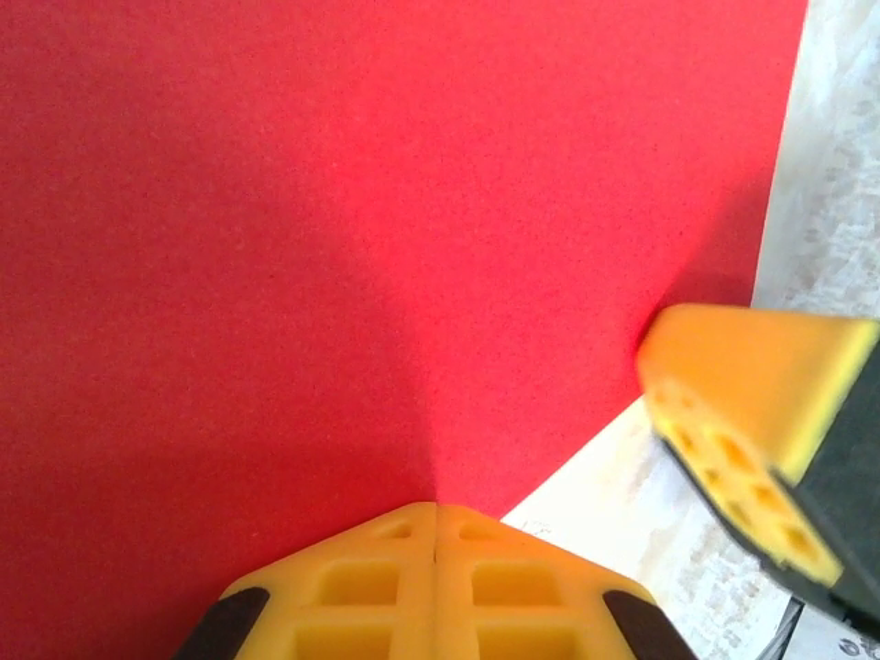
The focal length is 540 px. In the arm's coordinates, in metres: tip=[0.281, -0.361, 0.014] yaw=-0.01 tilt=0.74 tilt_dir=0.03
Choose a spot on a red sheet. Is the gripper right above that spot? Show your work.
Red sheet: at (344, 248)
Going straight down, the gripper lands at: (426, 524)
Offset right in the image ≈ -0.012 m
Offset up in the image ≈ 0.052 m
Image right, in the arm's axes = (cos(yaw), sin(yaw)) = (cos(-0.01), sin(-0.01)) = (1.000, -0.010)
Image up, in the arm's axes = (-sin(yaw), cos(yaw)) = (0.010, 1.000)
Move = offset right × image right + offset up × image up = -0.012 × (1.000, -0.010) + 0.052 × (0.010, 1.000) = (-0.011, 0.052) m
Goal = tip + move = (0.281, -0.361) + (-0.011, 0.052) = (0.270, -0.309) m
Distance to move = √((-0.011)² + 0.052²) = 0.053 m
Lined up (within 0.02 m)? 0.053 ≥ 0.02, so no
